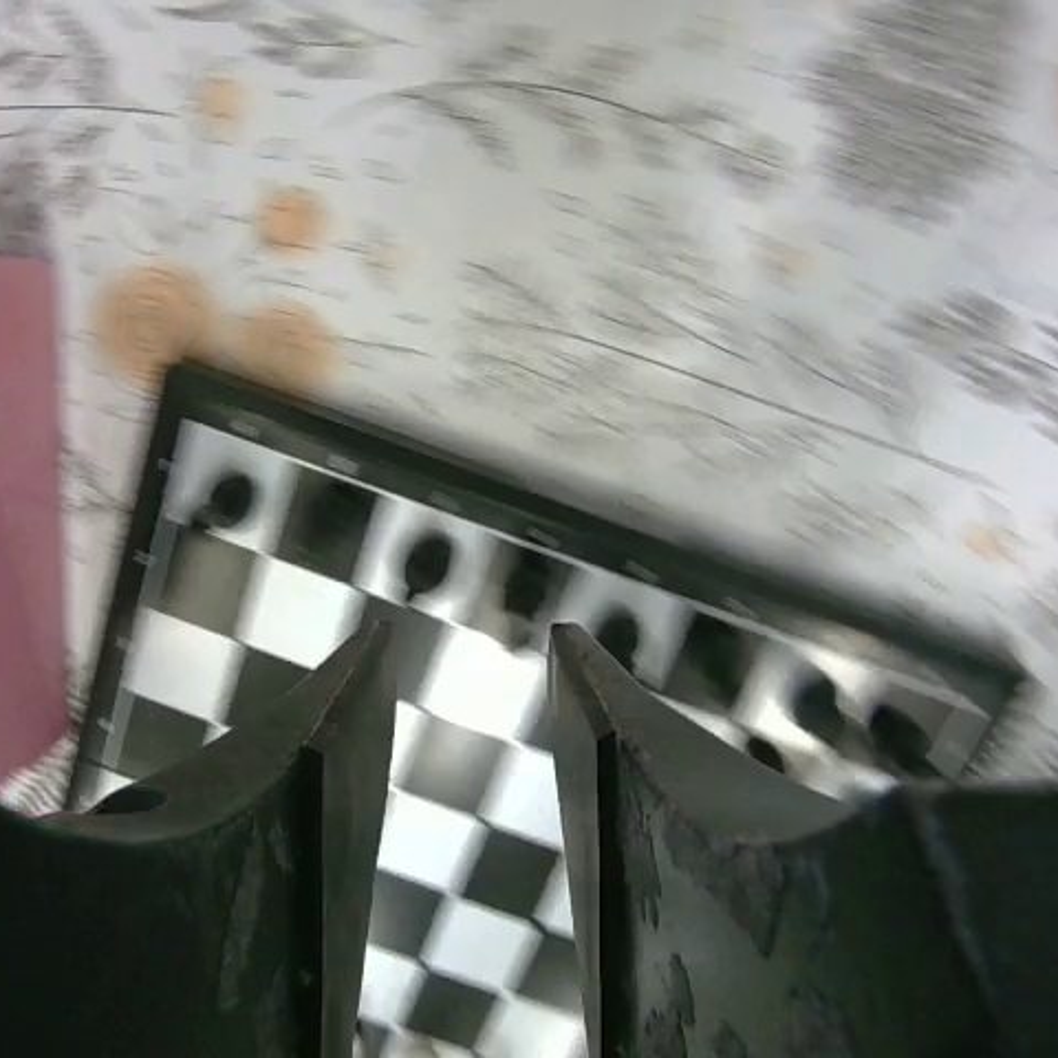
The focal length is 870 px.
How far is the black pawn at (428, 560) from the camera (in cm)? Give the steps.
Physical size ≈ 1.7 cm
Endpoints: (428, 534), (428, 591)
Apparent size = 591 − 534 = 57 px
Depth = focal length × physical size / apparent size = 870 × 1.7 / 57 = 25.9 cm
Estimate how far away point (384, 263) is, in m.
0.257
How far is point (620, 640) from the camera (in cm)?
26.3
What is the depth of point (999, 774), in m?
0.283
